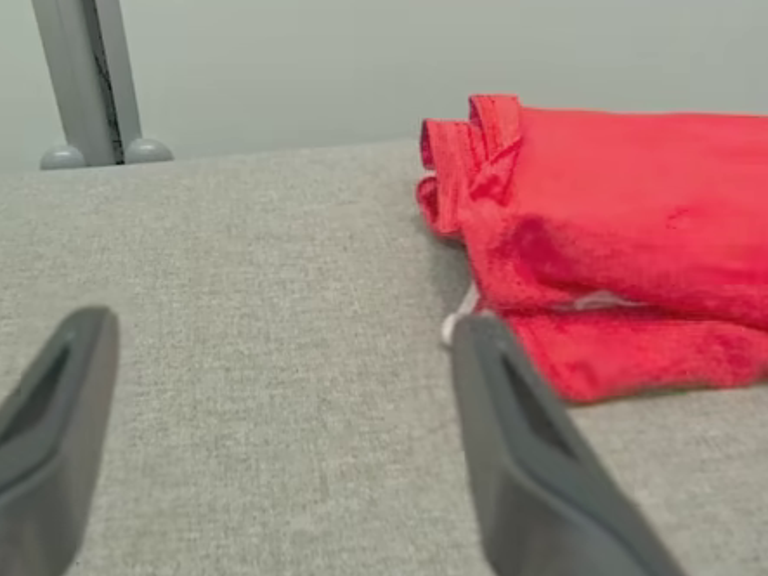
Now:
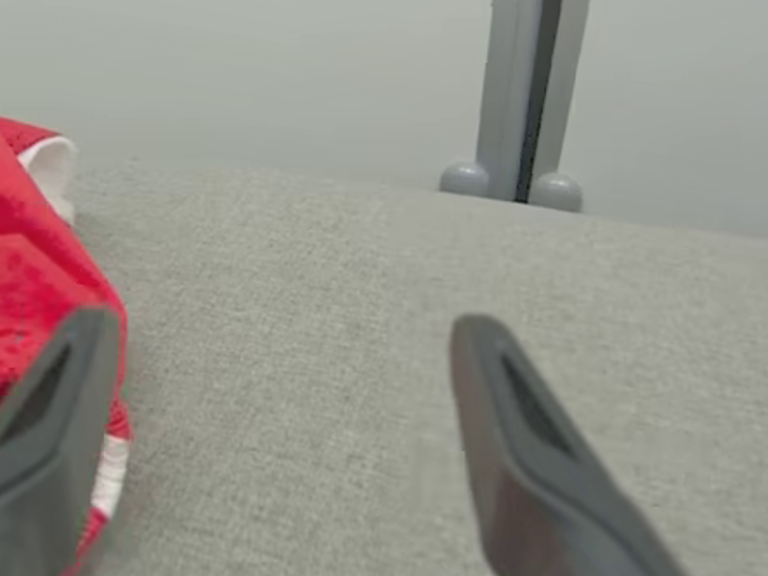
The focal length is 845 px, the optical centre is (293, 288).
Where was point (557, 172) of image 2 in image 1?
[142, 137]
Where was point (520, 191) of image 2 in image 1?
[116, 159]
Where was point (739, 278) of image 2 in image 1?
[203, 188]
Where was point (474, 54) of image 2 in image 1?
[29, 42]
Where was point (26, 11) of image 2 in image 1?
out of view
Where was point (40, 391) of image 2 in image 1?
on the gripper
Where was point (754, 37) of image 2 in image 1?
out of view
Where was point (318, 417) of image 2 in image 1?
out of view
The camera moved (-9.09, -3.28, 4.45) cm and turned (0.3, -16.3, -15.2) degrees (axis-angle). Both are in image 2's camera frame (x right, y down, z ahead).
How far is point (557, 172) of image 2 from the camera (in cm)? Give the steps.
Match in image 1: (142, 137)
Lens distortion: small
Without the rotation = (142, 137) rotated by (-0.3, 16.3, 15.2) degrees = (426, 140)
Shift in x = 426 - 557 = -131 px
Pixels from centre = 426 - 293 = 133 px
Depth = (focal length * move right - pixels from centre * move ahead) / shift = (845 * (-9.09) - 133 * 4.45) / (-131) = (-7681.05 - 591.85) / (-131) = -8272.9 / (-131) = 63.2 cm
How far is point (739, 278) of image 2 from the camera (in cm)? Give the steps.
Match in image 1: (203, 188)
Lens distortion: small
Without the rotation = (203, 188) rotated by (-0.3, 16.3, 15.2) degrees = (472, 203)
Shift in x = 472 - 739 = -267 px
Pixels from centre = 472 - 293 = 179 px
Depth = (focal length * move right - pixels from centre * move ahead) / shift = (845 * (-9.09) - 179 * 4.45) / (-267) = (-7681.05 - 796.55) / (-267) = -8477.6 / (-267) = 31.8 cm
